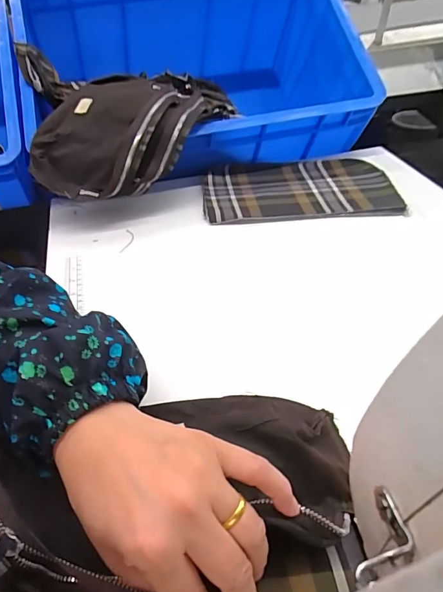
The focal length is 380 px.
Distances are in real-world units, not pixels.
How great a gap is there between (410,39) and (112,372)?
3.715 feet

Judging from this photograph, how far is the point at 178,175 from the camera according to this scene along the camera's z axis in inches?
25.16

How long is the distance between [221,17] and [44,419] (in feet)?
2.74

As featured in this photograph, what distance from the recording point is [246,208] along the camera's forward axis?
1.808ft

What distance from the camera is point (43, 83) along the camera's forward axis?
0.57m

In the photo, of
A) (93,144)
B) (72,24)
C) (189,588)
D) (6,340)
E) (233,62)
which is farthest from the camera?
(233,62)

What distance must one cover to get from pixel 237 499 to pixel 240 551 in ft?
0.08

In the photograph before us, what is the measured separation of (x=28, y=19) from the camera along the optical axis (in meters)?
0.68

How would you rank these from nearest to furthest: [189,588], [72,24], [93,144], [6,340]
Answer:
[189,588]
[6,340]
[93,144]
[72,24]

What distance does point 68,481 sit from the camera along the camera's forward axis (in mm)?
193

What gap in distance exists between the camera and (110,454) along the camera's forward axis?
189 mm

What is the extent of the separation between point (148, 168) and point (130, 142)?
0.138ft

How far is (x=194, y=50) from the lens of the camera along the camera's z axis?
2.787 ft

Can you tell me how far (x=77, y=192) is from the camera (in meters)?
0.50

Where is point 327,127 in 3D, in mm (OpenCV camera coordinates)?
(147, -242, 661)

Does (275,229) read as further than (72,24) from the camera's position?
No

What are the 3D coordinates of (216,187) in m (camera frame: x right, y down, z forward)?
(-0.016, -0.147, 0.586)

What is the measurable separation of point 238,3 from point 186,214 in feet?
1.57

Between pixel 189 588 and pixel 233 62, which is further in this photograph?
pixel 233 62

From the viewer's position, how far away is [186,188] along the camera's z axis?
24.14 inches

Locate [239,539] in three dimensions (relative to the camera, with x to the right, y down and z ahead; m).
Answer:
(0.008, 0.125, 0.180)

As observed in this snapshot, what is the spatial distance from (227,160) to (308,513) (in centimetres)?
55.3

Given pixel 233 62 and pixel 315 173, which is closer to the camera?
pixel 315 173
